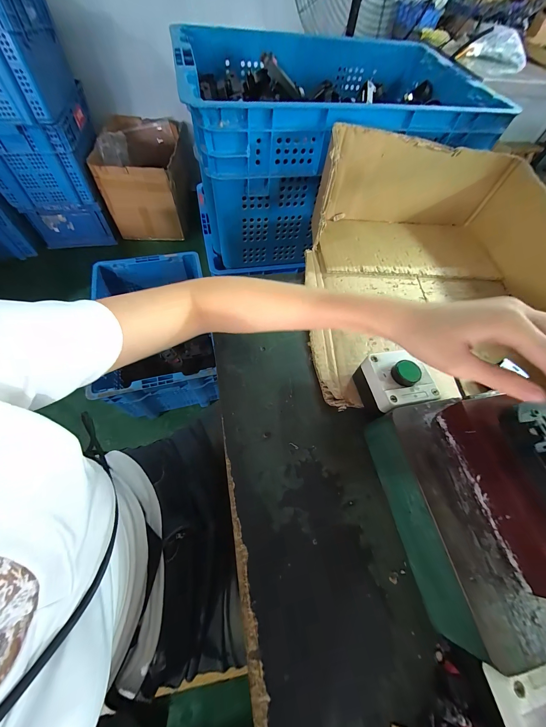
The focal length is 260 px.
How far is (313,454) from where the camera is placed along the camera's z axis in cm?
29.4

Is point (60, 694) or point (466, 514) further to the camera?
point (466, 514)

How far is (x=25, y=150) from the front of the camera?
0.984 meters

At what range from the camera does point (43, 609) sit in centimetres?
15.5

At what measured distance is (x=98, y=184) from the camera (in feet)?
3.983

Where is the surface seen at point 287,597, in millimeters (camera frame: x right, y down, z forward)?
(13, 212, 232)

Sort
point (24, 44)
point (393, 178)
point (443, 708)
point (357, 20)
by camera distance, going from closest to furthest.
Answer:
point (443, 708) → point (393, 178) → point (24, 44) → point (357, 20)

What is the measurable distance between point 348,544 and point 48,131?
157.6 centimetres

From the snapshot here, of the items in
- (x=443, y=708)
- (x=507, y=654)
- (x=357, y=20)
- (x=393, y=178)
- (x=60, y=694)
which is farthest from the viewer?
(x=357, y=20)

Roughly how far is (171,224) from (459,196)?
4.631 feet

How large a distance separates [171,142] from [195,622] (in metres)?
1.981

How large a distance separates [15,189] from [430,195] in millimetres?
1583

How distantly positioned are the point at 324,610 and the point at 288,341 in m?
0.289

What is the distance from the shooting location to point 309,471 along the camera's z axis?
0.284 metres

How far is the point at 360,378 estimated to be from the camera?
33.5 centimetres

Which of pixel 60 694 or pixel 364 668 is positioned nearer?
pixel 60 694

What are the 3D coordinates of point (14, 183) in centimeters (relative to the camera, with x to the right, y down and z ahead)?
(-108.4, -75.5, 107.1)

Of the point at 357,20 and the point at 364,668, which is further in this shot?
the point at 357,20

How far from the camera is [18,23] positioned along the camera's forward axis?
786 mm

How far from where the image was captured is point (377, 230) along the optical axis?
50.0cm

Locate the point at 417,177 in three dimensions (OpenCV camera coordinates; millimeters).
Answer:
(252, -326, 447)

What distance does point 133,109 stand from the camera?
1570 millimetres

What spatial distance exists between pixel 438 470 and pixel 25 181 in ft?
5.564
